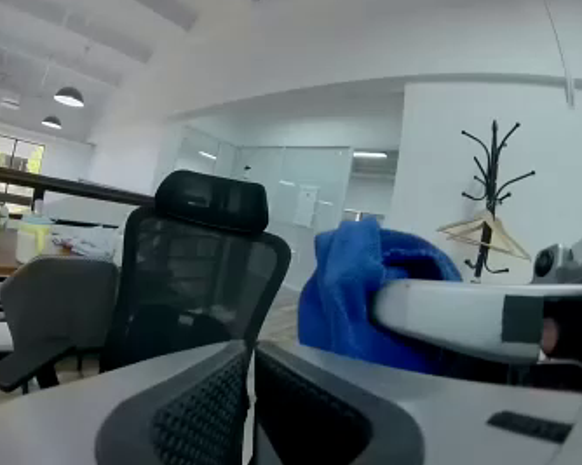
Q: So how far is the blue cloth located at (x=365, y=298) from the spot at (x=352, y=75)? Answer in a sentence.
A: The estimated distance from the spot at (x=352, y=75) to the blue cloth located at (x=365, y=298) is 210cm.
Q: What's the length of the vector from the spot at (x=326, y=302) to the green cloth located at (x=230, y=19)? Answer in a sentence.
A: I don't see any green cloth in this image.
